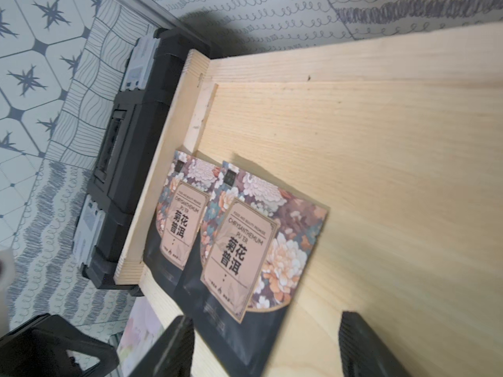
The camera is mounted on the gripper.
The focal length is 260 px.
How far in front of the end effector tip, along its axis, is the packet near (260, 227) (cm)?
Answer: 4.8 cm
